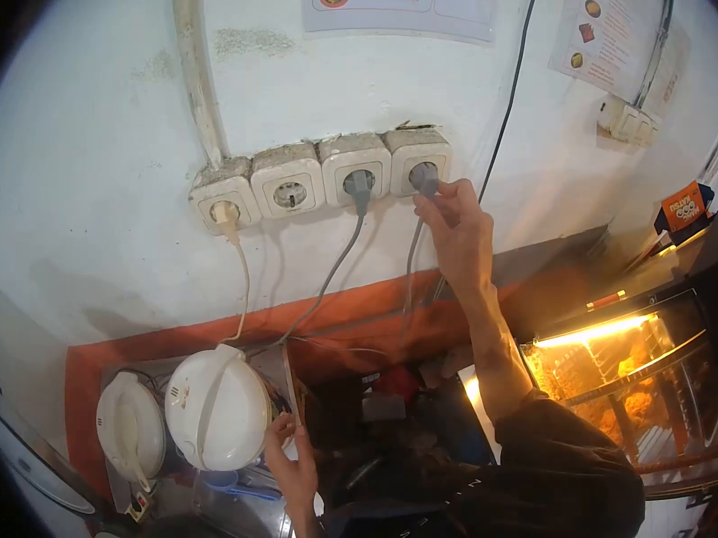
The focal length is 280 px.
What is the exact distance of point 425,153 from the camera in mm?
298

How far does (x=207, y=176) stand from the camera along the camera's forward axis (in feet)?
0.896

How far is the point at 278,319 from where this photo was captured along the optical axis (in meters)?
0.636

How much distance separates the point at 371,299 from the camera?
26.66 inches

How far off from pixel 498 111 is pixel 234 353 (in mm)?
623

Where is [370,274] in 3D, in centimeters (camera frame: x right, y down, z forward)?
(2.5, 1.2, 58.5)

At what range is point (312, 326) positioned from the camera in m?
0.731

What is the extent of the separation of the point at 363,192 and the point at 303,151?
83mm

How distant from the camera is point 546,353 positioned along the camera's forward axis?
1.689 feet

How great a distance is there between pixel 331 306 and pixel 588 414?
0.672 meters

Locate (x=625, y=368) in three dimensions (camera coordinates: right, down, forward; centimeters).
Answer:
(46.2, 17.8, 28.5)

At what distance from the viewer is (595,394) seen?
0.429 meters

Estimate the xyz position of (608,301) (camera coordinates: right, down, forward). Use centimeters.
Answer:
(46.0, 6.2, 35.2)

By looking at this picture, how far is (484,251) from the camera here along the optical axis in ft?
0.935

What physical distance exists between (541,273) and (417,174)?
80.5 cm

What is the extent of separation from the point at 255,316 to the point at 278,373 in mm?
188

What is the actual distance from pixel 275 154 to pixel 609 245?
3.573 feet

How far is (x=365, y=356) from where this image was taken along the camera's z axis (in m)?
1.129
